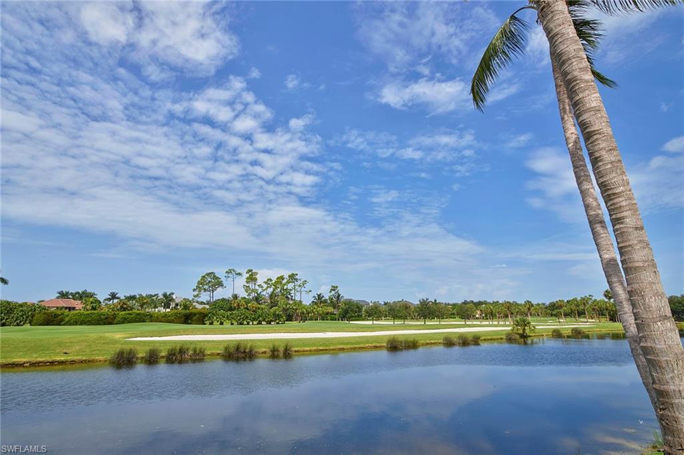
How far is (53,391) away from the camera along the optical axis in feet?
57.2

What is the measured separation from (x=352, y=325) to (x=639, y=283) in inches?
2413

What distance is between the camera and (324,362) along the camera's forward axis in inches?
1038

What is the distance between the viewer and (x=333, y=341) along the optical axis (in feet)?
117

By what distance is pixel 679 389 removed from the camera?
4.03 meters

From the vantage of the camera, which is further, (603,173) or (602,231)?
(602,231)

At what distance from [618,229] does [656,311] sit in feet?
3.24

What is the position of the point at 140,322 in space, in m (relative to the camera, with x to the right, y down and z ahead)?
(-31.62, 14.95, 58.09)

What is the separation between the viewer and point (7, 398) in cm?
1614

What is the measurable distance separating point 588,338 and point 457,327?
784 inches

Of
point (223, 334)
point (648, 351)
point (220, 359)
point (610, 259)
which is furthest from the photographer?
point (223, 334)

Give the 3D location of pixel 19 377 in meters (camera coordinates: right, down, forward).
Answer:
(-17.72, 8.25, 20.34)

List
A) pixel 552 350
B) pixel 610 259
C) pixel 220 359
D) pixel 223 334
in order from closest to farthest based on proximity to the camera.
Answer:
pixel 610 259, pixel 220 359, pixel 552 350, pixel 223 334

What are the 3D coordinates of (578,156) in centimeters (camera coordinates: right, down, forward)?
(443, -134, 695)

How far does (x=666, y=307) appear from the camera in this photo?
411 cm

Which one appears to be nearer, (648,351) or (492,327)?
(648,351)

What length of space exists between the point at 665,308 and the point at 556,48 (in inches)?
144

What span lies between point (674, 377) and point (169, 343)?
33.3 metres

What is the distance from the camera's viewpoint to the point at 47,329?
41.1m

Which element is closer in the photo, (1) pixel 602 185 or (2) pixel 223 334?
(1) pixel 602 185

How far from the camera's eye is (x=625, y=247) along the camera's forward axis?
436 cm

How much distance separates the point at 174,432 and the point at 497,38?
14.9 m

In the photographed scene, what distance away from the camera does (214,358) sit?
27781 mm
